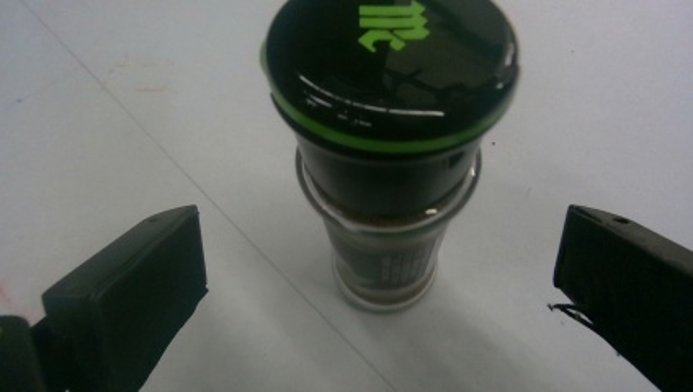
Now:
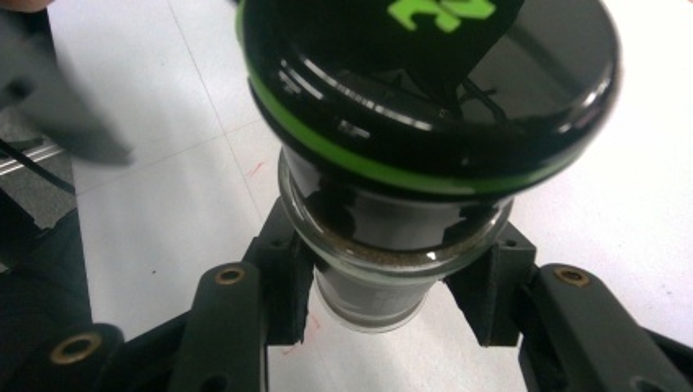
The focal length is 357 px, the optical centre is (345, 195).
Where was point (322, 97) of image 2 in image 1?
moved
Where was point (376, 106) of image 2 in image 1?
moved
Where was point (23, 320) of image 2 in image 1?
out of view
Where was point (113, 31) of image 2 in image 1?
out of view
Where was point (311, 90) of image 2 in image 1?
moved
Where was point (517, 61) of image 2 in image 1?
moved
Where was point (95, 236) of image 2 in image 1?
out of view
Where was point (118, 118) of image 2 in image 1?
out of view
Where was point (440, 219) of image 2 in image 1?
on the gripper
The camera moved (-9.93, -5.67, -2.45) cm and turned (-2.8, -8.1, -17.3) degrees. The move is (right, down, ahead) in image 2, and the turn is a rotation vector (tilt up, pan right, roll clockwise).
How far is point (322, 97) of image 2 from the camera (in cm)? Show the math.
Same point in image 1: it moved, so can't triangulate
Estimated depth ≈ 4.3 cm
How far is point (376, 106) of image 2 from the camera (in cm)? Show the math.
Same point in image 1: it moved, so can't triangulate
Estimated depth ≈ 4.2 cm
